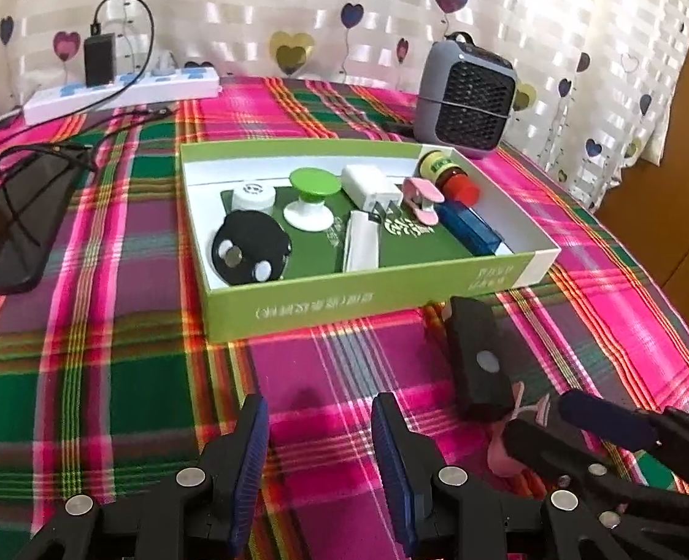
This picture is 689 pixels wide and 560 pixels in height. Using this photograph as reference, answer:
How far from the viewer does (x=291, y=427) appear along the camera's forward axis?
0.15m

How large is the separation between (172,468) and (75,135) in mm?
332

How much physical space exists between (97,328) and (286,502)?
0.12 m

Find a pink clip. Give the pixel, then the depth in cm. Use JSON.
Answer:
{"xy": [420, 195], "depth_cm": 27.8}

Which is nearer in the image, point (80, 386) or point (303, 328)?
point (80, 386)

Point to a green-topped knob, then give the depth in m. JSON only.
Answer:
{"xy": [311, 191], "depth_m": 0.222}

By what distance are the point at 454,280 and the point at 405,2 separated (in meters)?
0.54

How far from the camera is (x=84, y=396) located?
0.13m

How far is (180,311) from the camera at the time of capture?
174 mm

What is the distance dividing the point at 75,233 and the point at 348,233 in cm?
17.9

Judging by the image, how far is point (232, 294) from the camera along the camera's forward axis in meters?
0.15

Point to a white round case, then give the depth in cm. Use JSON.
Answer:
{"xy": [253, 195], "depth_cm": 22.5}

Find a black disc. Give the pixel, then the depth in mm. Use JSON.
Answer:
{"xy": [248, 252], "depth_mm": 186}

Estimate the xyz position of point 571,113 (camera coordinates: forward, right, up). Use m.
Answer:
(0.791, 0.598, 0.440)

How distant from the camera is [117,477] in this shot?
11.0 centimetres

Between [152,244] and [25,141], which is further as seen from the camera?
[25,141]

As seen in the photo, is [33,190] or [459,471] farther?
[33,190]

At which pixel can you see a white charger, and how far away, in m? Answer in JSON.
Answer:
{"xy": [367, 185], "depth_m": 0.263}

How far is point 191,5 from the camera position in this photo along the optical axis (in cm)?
38.6

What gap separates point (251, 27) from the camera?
0.45 meters

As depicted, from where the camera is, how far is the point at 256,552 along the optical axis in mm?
106

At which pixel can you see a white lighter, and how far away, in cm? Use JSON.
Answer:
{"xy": [359, 241], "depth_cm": 22.7}

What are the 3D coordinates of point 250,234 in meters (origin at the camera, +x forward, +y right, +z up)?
(0.186, -0.047, 0.023)
